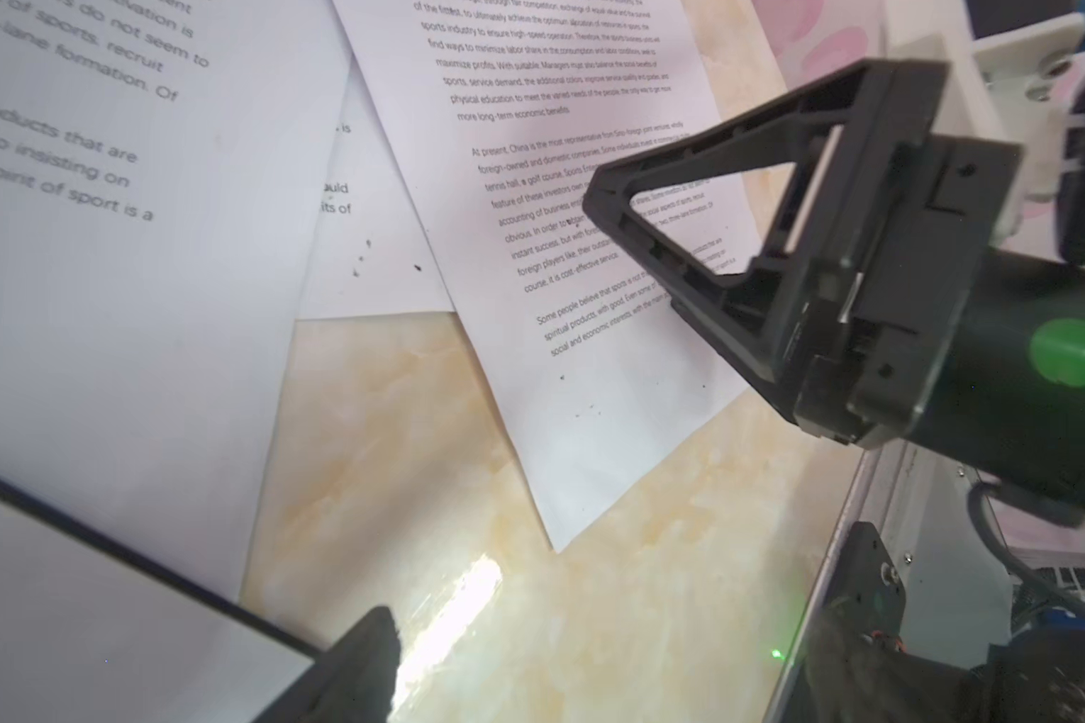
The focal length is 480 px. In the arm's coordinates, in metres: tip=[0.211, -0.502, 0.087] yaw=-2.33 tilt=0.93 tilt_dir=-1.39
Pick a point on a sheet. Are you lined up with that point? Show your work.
Sheet: pixel (371, 264)
Where the gripper would land, going straight down: (440, 581)
Gap right in the image ≈ -0.029 m
Gap up in the image ≈ 0.093 m
Image right, in the arm's axes = (cos(yaw), sin(yaw)) = (cos(-2.33), sin(-2.33)) = (-0.688, -0.725)
Image up, in the arm's axes = (-sin(yaw), cos(yaw)) = (0.725, -0.688)
Move = gap right × image right + gap up × image up = -0.029 × (-0.688, -0.725) + 0.093 × (0.725, -0.688) = (0.087, -0.043) m
Goal = tip + move = (0.211, -0.502) + (0.087, -0.043) = (0.298, -0.545) m
Distance to move = √(0.087² + (-0.043)²) = 0.097 m
Lined up (within 0.02 m)? 0.097 ≥ 0.02, so no
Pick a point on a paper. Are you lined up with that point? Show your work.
Paper: pixel (140, 69)
Where the gripper would land, going straight down: (440, 581)
Gap right in the image ≈ -0.091 m
Gap up in the image ≈ 0.128 m
Image right, in the arm's axes = (cos(yaw), sin(yaw)) = (cos(-2.33), sin(-2.33)) = (-0.688, -0.725)
Image up, in the arm's axes = (-sin(yaw), cos(yaw)) = (0.725, -0.688)
Move = gap right × image right + gap up × image up = -0.091 × (-0.688, -0.725) + 0.128 × (0.725, -0.688) = (0.155, -0.022) m
Goal = tip + move = (0.211, -0.502) + (0.155, -0.022) = (0.366, -0.524) m
Distance to move = √(0.155² + (-0.022)²) = 0.157 m
Lined up (within 0.02 m)? 0.157 ≥ 0.02, so no
